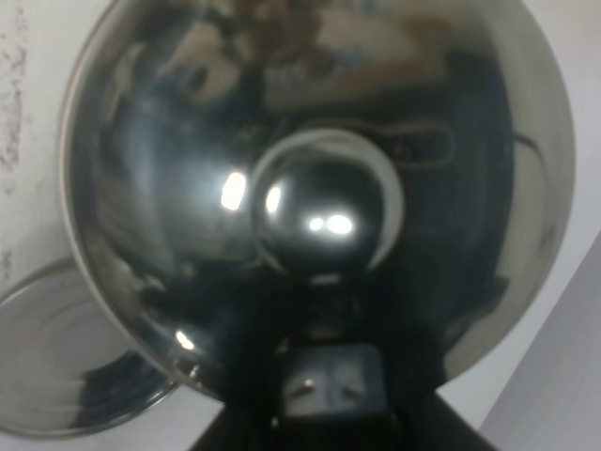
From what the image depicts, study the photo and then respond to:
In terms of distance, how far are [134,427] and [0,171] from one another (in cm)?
15.2

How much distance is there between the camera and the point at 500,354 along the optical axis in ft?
1.451

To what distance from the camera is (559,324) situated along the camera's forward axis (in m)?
0.493

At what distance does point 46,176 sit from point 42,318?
0.065m

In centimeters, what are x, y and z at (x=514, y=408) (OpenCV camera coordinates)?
(19.1, 16.3, 52.1)

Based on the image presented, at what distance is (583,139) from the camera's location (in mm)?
346

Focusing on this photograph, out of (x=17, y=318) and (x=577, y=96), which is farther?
(x=577, y=96)

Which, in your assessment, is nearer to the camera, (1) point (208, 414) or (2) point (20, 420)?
(2) point (20, 420)

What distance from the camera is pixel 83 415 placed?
246 millimetres

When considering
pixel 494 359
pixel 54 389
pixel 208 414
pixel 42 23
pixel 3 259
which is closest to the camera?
pixel 42 23

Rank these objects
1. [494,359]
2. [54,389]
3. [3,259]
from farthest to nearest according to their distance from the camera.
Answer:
[494,359]
[54,389]
[3,259]

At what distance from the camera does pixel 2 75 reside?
0.531ft

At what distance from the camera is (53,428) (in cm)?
24.6

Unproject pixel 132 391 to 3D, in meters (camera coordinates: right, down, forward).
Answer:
(-0.075, 0.072, 0.254)

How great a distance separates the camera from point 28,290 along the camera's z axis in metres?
0.210

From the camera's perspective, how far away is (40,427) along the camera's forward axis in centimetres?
24.4

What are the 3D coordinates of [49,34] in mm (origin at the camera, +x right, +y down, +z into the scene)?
(-71, -54, 162)

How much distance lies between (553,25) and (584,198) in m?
0.156

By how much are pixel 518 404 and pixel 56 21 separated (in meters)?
0.495

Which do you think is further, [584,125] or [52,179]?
[584,125]

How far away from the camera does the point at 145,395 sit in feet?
0.838

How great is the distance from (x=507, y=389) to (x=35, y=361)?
40.4 cm

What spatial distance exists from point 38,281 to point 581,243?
373mm
